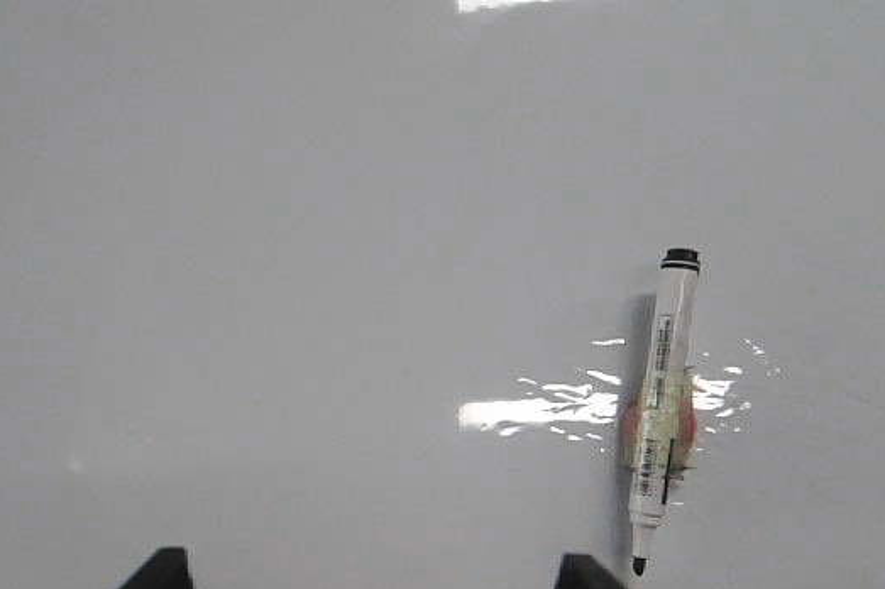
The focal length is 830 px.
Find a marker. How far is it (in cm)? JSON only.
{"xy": [655, 452], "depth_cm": 34.9}
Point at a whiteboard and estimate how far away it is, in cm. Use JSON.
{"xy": [273, 288], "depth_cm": 38.7}
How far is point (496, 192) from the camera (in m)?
0.387
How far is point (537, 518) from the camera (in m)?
0.369
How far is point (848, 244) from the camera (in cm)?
37.5
